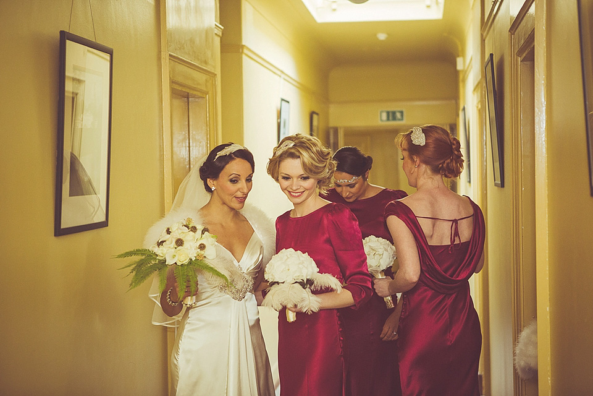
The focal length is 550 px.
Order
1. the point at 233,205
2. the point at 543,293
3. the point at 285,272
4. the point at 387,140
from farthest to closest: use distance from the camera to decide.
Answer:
the point at 387,140, the point at 233,205, the point at 285,272, the point at 543,293

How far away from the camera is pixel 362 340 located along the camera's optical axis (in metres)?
3.04

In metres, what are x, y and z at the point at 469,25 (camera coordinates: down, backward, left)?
(-2.02, -6.47, -2.03)

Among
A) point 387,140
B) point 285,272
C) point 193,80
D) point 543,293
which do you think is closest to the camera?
point 543,293

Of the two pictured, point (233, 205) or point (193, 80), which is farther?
point (193, 80)

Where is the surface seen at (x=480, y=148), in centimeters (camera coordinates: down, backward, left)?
(-44, -497, -166)

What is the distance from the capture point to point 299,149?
2.63 m

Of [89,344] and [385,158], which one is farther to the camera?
[385,158]

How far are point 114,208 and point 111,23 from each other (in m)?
1.00

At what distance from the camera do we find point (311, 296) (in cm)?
242

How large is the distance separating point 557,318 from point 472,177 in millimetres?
4928

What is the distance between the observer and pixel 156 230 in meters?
2.78

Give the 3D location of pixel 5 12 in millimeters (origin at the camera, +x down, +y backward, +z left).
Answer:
(-688, -2055, 1082)

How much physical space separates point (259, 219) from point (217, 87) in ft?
5.77

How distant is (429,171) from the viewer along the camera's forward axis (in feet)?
9.35

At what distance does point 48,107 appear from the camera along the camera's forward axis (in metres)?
2.32

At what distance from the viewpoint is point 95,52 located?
2.71m

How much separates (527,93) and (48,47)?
91.9 inches

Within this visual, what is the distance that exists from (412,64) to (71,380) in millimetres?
9770

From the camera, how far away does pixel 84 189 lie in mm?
2619

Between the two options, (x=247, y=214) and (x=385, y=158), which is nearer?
(x=247, y=214)

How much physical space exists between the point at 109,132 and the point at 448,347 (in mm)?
2065

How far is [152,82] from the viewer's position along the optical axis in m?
3.57
